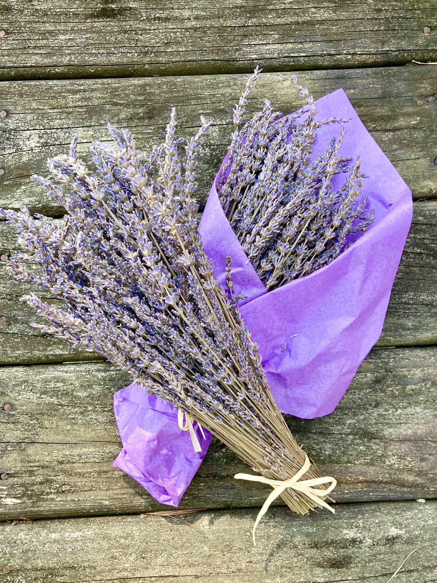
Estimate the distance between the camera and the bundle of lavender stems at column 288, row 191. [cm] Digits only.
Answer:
53.1
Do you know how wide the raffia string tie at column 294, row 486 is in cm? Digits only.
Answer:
10.8
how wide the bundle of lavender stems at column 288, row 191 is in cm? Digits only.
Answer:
13.8
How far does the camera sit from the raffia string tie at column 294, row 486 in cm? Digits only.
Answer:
58.2
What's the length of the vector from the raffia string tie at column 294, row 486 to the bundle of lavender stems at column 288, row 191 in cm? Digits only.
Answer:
30.6
